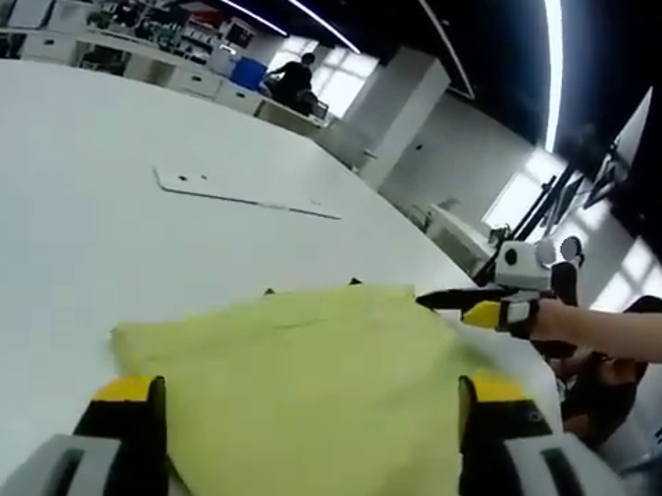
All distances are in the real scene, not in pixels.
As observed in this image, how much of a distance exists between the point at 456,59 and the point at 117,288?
4528mm

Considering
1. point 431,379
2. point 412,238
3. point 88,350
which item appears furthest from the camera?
point 412,238

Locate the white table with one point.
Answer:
(4, 209)

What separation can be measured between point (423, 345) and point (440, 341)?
0.040 meters

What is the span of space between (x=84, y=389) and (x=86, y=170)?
22.0 cm

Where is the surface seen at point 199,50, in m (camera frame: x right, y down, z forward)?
(-2.523, -3.994, 4.437)

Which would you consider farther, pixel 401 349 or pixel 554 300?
pixel 554 300

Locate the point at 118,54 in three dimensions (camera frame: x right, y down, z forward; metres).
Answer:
(-3.070, -2.954, 2.766)

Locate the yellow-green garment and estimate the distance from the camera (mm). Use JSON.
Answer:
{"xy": [310, 403], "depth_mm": 157}

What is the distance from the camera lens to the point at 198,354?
0.464 feet

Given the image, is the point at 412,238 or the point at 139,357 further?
the point at 412,238

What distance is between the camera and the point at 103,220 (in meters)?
0.175

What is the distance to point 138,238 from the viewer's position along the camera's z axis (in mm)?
186

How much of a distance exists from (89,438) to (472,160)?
5161 mm

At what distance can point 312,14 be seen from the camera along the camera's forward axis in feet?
13.225

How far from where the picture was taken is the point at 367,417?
171mm

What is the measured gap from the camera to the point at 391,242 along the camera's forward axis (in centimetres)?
53.9

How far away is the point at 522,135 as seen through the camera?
3.826 m

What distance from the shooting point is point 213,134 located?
488 mm
